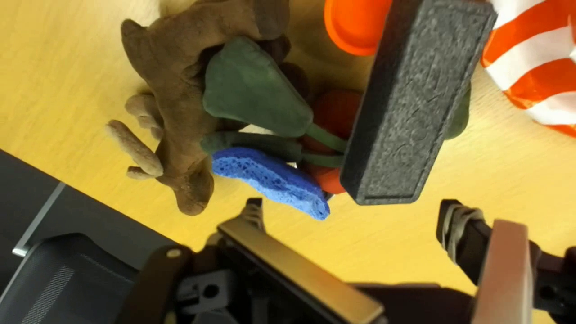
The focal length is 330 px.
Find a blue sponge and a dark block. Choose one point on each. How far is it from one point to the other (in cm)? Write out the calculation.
Blue sponge: pixel (240, 163), depth ≈ 22.7 cm
Dark block: pixel (437, 30), depth ≈ 14.4 cm
Gap in the image plane ≈ 11.4 cm
Depth gap = 22.7 - 14.4 = 8.3 cm
Distance = √(gap in the image plane² + depth gap²) = √(11.4² + 8.3²) = 14.1 cm
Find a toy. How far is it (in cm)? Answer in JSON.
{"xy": [168, 47], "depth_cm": 20.9}
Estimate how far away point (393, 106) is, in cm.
16.1
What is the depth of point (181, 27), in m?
0.200
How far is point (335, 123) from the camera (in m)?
0.246
